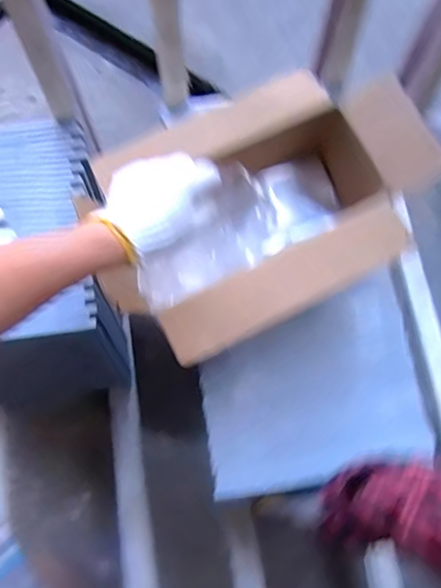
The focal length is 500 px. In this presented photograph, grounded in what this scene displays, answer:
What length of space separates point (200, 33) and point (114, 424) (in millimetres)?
1249

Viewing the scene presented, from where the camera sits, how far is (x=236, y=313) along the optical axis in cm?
56.5

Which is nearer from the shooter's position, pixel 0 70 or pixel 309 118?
pixel 309 118

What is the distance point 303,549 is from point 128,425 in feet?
1.477

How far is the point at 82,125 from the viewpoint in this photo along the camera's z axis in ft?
2.770

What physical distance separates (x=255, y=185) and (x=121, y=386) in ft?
1.725

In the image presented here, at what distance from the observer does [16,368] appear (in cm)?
102.6

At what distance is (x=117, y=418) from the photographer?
1025mm

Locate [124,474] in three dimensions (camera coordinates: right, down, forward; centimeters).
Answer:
(-20.4, 38.6, 106.4)

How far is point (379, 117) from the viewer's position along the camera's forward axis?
2.191 feet

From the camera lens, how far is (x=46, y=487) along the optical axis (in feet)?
3.547

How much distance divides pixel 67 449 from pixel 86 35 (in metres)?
1.293

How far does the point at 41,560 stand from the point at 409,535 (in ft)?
2.826

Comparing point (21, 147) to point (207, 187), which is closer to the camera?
point (207, 187)

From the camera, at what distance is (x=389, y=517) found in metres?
0.514

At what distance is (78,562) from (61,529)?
0.252 ft

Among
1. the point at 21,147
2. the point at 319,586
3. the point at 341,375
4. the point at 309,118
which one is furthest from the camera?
the point at 319,586

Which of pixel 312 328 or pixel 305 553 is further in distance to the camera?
pixel 305 553

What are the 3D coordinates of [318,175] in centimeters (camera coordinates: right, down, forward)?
(15.4, -18.6, 78.3)

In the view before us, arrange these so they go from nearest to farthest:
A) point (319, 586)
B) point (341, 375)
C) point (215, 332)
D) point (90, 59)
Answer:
1. point (215, 332)
2. point (341, 375)
3. point (319, 586)
4. point (90, 59)

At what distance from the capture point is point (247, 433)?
27.68 inches

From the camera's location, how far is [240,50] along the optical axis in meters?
1.655

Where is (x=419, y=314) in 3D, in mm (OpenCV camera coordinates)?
(422, 44, 1060)
